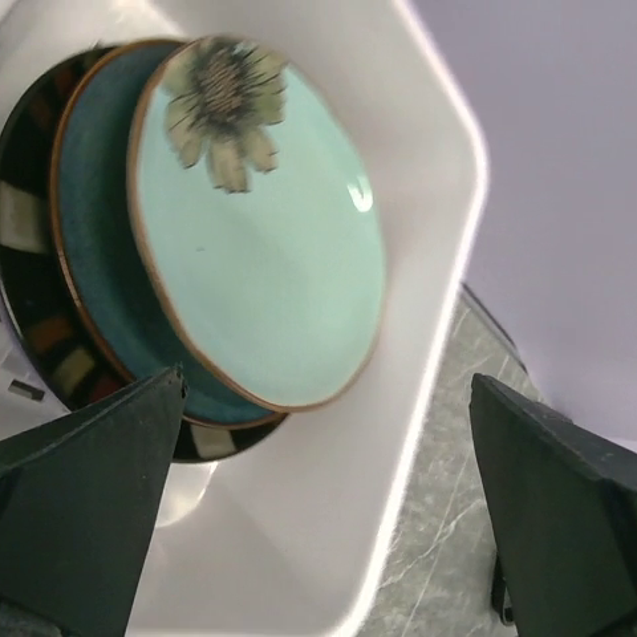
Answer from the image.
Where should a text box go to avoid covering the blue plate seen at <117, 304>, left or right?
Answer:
right
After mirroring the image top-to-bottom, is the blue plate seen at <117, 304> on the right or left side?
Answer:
left
